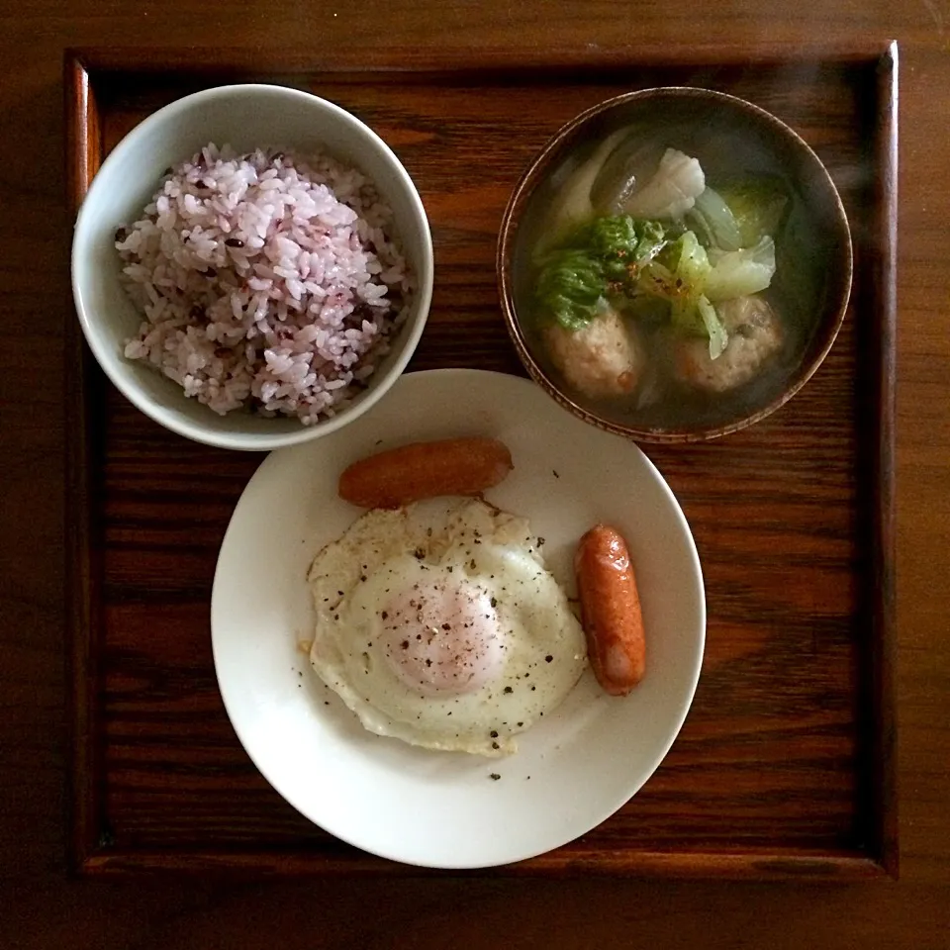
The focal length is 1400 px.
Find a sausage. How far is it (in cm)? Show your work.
Pixel: (426, 471)
Edges: (338, 487), (511, 457)
Size in the image = √((511 − 338)² + (487 − 457)²) = 176 px
True size ≈ 6.3 cm
Distance = focal length × true size ÷ size in the image = 1400 × 6.3 ÷ 176 = 50.1 cm
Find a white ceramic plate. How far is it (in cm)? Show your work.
Pixel: (452, 782)
Edges: (278, 790), (646, 461)
Size in the image = √((646 − 278)² + (790 − 461)²) = 494 px
True size ≈ 18.0 cm
Distance = focal length × true size ÷ size in the image = 1400 × 18.0 ÷ 494 = 51.0 cm
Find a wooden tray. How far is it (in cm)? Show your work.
Pixel: (736, 498)
Edges: (71, 522), (891, 480)
Size in the image = √((891 − 71)² + (522 − 480)²) = 821 px
True size ≈ 30.2 cm
Distance = focal length × true size ÷ size in the image = 1400 × 30.2 ÷ 821 = 51.5 cm
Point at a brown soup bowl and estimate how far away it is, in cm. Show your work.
Pixel: (719, 158)
Edges: (693, 90), (696, 440)
Size in the image = √((696 − 693)² + (440 − 90)²) = 350 px
True size ≈ 11.8 cm
Distance = focal length × true size ÷ size in the image = 1400 × 11.8 ÷ 350 = 47.2 cm
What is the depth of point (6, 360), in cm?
51.8
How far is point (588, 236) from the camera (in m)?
0.473
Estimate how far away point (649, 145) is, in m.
0.477
